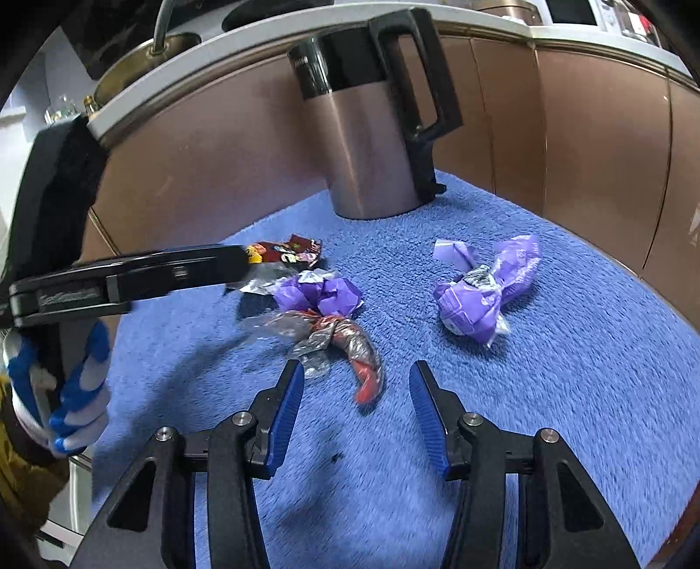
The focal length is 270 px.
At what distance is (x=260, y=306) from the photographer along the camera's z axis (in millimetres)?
256

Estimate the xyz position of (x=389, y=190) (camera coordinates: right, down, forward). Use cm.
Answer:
(3.9, -12.6, 29.7)

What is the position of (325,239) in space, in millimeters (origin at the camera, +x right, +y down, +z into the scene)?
(-36, -69, 314)

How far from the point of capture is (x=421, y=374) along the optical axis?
108mm

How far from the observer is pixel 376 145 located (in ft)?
0.86

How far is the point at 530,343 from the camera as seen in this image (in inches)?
5.85

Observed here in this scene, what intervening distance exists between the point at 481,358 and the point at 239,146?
0.44m

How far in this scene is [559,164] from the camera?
0.61 meters

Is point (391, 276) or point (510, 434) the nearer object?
point (510, 434)

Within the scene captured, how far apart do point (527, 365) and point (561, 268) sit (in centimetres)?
10.5

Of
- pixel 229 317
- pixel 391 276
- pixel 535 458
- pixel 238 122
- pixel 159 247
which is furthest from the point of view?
pixel 159 247

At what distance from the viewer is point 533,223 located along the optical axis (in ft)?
0.77

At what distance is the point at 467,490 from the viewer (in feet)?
0.16

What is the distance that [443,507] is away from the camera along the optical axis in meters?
0.10

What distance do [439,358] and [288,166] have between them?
40.1 cm

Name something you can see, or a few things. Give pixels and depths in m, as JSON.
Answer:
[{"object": "blue mat", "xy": [568, 372], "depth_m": 0.124}, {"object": "twisted wrapper", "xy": [345, 345], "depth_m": 0.173}]

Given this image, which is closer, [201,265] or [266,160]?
[201,265]

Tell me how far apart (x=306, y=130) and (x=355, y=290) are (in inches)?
13.45
